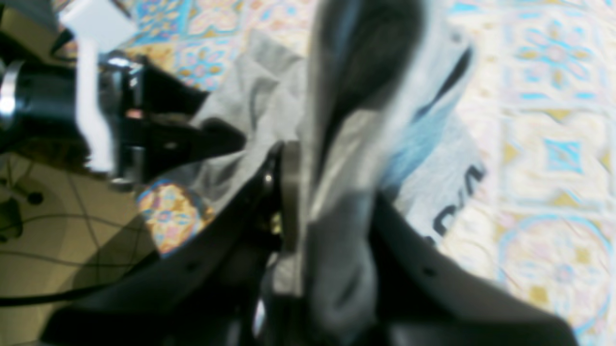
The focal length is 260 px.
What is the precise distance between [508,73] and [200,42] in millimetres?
320

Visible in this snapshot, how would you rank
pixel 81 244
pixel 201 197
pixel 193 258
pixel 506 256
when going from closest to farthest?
pixel 193 258 → pixel 506 256 → pixel 201 197 → pixel 81 244

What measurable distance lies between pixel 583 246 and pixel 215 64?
37.1cm

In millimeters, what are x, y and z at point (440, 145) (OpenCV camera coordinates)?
(111, -23, 222)

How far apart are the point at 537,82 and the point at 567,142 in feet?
0.179

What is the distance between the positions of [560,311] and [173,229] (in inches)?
13.20

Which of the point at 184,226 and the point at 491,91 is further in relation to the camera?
the point at 184,226

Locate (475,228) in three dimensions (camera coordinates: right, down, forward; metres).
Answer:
(0.132, 0.044, 0.207)

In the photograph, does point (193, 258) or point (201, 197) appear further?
point (201, 197)

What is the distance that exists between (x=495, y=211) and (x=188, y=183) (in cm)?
28.4

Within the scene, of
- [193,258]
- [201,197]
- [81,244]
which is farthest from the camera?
[81,244]

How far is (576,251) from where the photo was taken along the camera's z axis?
0.188 metres

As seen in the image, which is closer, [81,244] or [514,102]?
[514,102]

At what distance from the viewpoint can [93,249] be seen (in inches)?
40.87

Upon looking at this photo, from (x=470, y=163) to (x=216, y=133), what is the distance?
0.724ft

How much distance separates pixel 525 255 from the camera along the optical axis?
0.640ft

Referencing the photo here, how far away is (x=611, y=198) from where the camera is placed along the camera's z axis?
0.619ft

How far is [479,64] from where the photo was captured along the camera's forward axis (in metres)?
0.231

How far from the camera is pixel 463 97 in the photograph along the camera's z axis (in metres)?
0.229

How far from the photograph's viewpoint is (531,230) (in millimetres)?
197

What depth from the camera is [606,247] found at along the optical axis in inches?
7.24

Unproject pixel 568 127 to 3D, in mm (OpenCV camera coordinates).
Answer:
(204, -36, 205)

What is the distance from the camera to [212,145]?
241 mm
